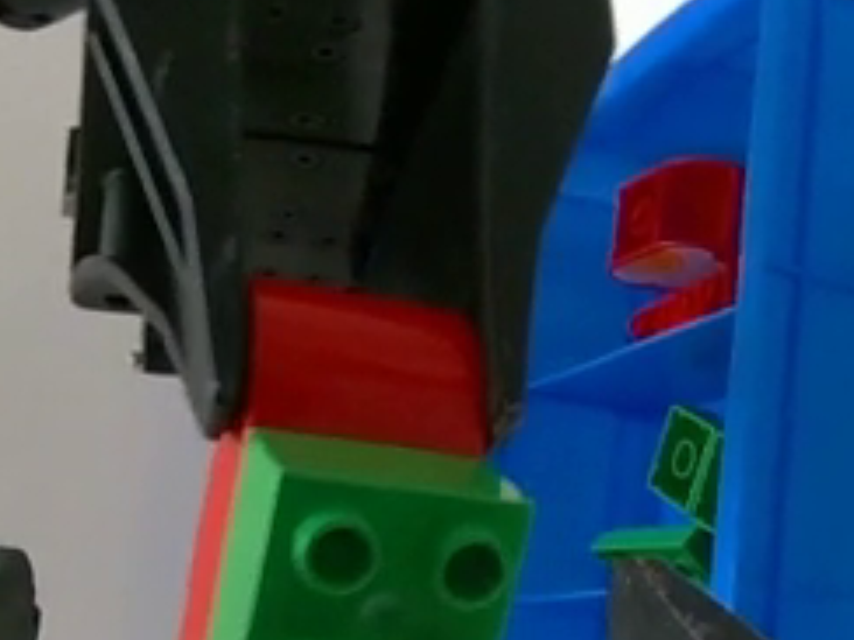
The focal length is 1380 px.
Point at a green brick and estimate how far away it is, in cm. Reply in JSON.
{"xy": [369, 575], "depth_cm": 15.7}
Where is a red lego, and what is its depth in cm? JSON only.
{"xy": [680, 211], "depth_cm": 47.8}
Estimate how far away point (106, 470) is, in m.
0.64
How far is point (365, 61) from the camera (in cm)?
23.2
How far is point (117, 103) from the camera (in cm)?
21.8
